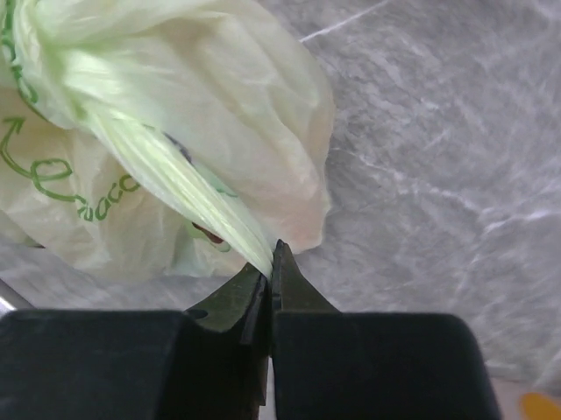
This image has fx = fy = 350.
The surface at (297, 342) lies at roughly 0.032m from the camera.
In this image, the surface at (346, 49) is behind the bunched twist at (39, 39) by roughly 0.162m.
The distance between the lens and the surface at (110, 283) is 0.287m.
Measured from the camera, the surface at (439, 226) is 0.305m away.
